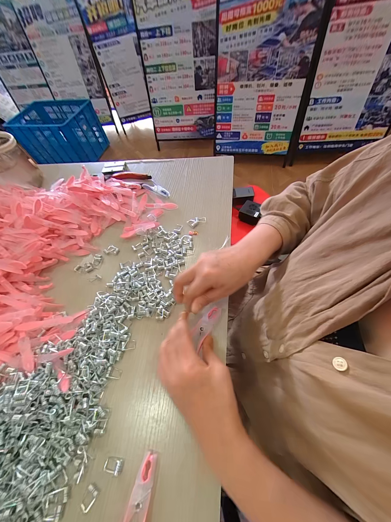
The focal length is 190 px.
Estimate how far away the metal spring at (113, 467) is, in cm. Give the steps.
Edge pixels: (118, 457), (113, 476)
Actual size: about 2.5 cm
Size in the image = sqrt((118 - 113)^2 + (476 - 457)^2) = 20 px
Depth = focal length * actual size / size in the image = 190 * 2.5 / 20 = 23.8 cm
